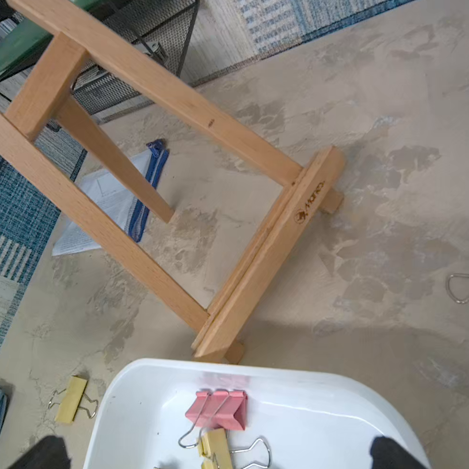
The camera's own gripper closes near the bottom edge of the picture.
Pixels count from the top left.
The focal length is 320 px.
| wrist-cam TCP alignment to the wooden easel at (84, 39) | 8.5 cm left, 12.2 cm up |
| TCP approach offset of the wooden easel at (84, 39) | 17.9 cm |
